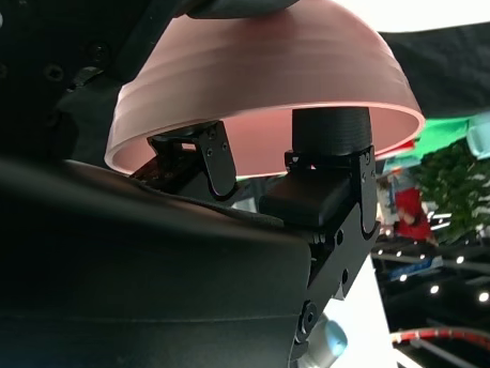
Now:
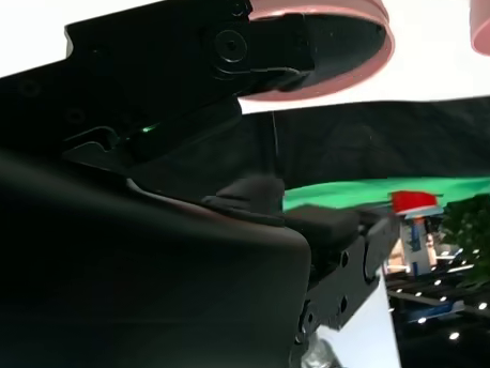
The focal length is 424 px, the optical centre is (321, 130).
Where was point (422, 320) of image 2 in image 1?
[403, 277]
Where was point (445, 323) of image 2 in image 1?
[426, 278]
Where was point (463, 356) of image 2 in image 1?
[443, 307]
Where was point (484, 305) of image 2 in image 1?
[461, 259]
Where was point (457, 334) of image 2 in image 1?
[437, 287]
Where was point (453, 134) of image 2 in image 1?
[427, 75]
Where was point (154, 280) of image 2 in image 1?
on the gripper
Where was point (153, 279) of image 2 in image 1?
on the gripper
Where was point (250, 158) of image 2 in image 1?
hidden
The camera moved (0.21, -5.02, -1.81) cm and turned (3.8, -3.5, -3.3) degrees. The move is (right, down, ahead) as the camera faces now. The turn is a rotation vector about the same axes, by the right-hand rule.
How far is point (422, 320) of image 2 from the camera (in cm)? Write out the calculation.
In image 1: (403, 277)
Lens distortion: small
Without the rotation = (403, 277) rotated by (-3.8, 3.5, 3.3) degrees = (423, 317)
Disparity in y = 317 - 320 = -3 px, too small to triangulate
Depth: about 566.6 cm
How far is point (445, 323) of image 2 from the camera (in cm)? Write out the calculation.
In image 1: (426, 278)
Lens distortion: small
Without the rotation = (426, 278) rotated by (-3.8, 3.5, 3.3) degrees = (447, 320)
Disparity in y = 320 - 323 = -3 px, too small to triangulate
Depth: about 549.6 cm
